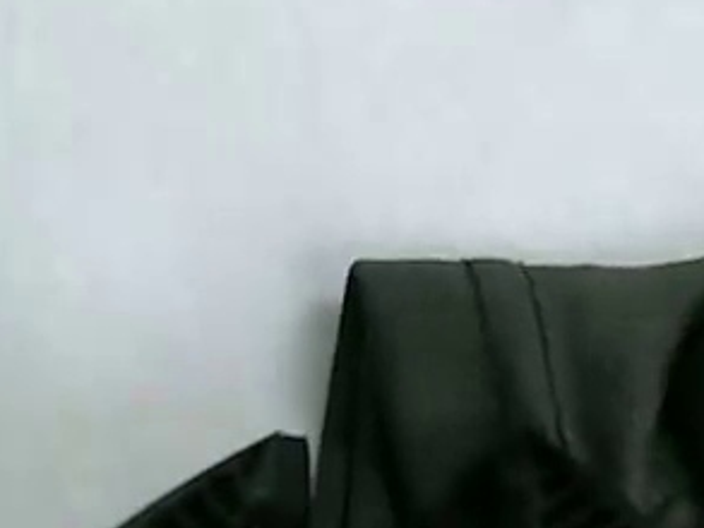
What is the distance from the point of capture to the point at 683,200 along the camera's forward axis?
15.2cm

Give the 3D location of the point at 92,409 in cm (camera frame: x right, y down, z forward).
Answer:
(-3.5, 1.9, 14.4)

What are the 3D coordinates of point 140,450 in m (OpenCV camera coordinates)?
(-0.028, 0.025, 0.144)

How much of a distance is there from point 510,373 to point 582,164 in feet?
0.117

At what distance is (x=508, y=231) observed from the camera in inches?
5.96

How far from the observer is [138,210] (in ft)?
0.488

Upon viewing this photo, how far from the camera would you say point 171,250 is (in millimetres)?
148

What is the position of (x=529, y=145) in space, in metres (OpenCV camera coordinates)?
(0.025, -0.016, 0.153)

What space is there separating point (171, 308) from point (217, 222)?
13 mm

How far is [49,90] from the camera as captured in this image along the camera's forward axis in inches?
5.94

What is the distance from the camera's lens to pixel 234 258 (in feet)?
0.487

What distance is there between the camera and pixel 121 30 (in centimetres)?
15.3

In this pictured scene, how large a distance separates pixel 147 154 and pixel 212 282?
0.78 inches

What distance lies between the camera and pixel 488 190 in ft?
0.498

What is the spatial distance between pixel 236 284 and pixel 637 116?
0.198 ft

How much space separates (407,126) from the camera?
0.152 meters

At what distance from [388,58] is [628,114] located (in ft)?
0.113
